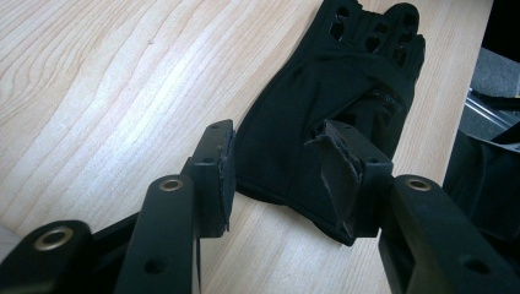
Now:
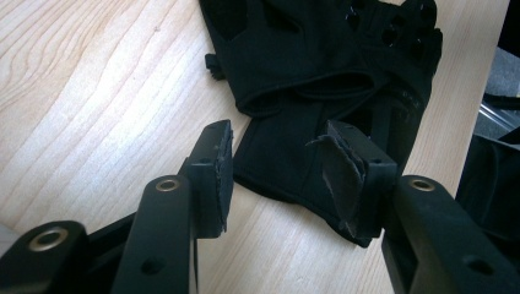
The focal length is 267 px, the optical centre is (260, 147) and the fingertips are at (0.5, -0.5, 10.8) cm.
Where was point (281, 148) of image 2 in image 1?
[268, 152]
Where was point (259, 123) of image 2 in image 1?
[247, 127]
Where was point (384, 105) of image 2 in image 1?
[367, 109]
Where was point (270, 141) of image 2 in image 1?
[257, 145]
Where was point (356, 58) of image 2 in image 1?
[340, 64]
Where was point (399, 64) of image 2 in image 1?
[382, 69]
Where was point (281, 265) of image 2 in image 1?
[269, 263]
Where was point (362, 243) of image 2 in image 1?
[347, 242]
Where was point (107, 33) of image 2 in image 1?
[103, 47]
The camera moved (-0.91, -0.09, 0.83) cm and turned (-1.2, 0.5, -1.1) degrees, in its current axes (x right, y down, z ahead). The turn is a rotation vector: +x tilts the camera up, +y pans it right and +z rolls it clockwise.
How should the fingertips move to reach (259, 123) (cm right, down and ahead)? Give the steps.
Match in image 1: (247, 127)
Lens distortion: small
Without the rotation = (247, 127) rotated by (1.2, -0.5, 1.1) degrees = (245, 121)
Disparity in x = 245 - 259 = -14 px
Pixels from centre = 245 - 260 = -15 px
Depth = (focal length * move right - pixels from centre * move ahead) / disparity = (267 * (-0.91) - (-15) * 0.83) / (-14) = (-242.97 - (-12.45)) / (-14) = -230.52 / (-14) = 16.5 cm
Right of the camera = (x - centre x) * depth / focal length = (259 - 260) * 16.5 / 267 = -0.1 cm
Down from the camera = (y - centre y) * depth / focal length = (123 - 147) * 16.5 / 267 = -1.5 cm
Offset = (right, down, depth) - fingertips = (-0.1, -1.5, 16.5) - (0.5, -0.5, 10.8) = (-0.6, -1.0, 5.7) cm
Between the fingers? no
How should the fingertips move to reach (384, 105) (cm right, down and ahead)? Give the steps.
Match in image 1: (367, 109)
Lens distortion: small
Without the rotation = (367, 109) rotated by (1.2, -0.5, 1.1) degrees = (365, 105)
Disparity in x = 365 - 384 = -19 px
Pixels from centre = 365 - 260 = 105 px
Depth = (focal length * move right - pixels from centre * move ahead) / disparity = (267 * (-0.91) - 105 * 0.83) / (-19) = (-242.97 - 87.15) / (-19) = -330.12 / (-19) = 17.4 cm
Right of the camera = (x - centre x) * depth / focal length = (384 - 260) * 17.4 / 267 = 8.1 cm
Down from the camera = (y - centre y) * depth / focal length = (105 - 147) * 17.4 / 267 = -2.7 cm
Offset = (right, down, depth) - fingertips = (8.1, -2.7, 17.4) - (0.5, -0.5, 10.8) = (7.6, -2.2, 6.6) cm
Between the fingers? no
